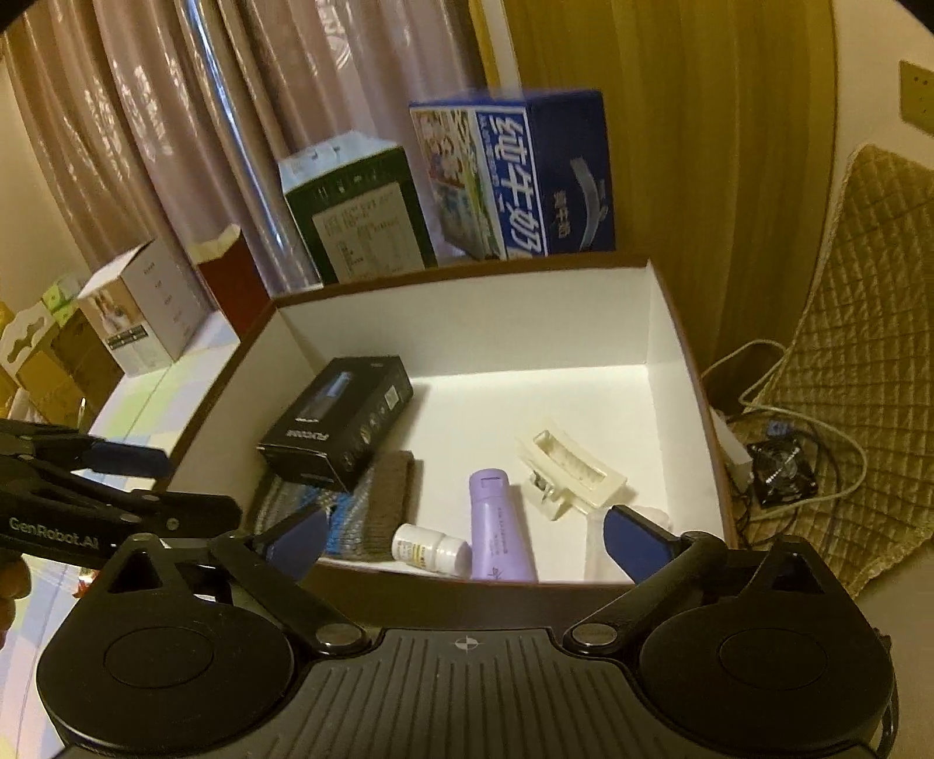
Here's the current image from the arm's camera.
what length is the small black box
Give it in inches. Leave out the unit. 5.6
